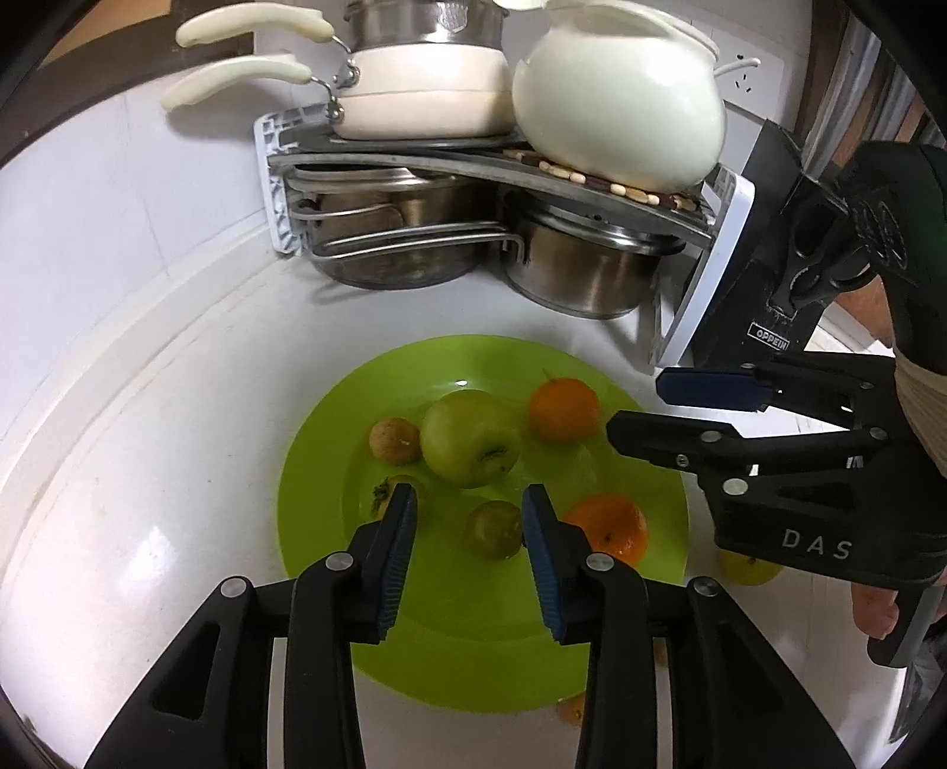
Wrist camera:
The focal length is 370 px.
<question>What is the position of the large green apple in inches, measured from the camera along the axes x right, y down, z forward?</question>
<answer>(0.0, 0.7, 6.4)</answer>
